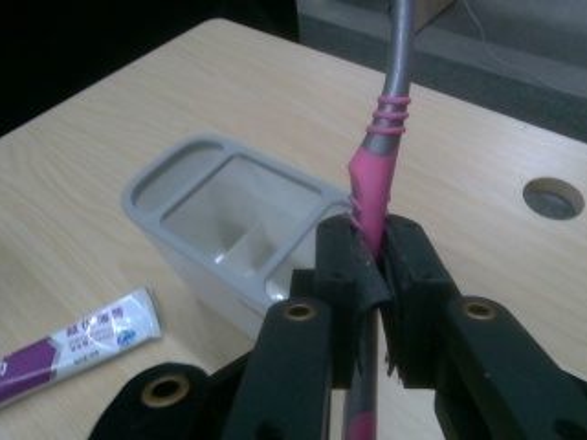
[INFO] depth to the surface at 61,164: 45 centimeters
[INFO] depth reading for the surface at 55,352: 29 centimeters
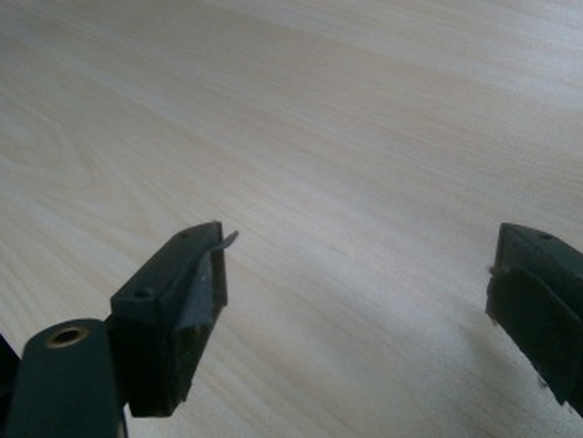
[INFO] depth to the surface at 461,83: 16 centimeters
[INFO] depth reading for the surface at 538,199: 13 centimeters
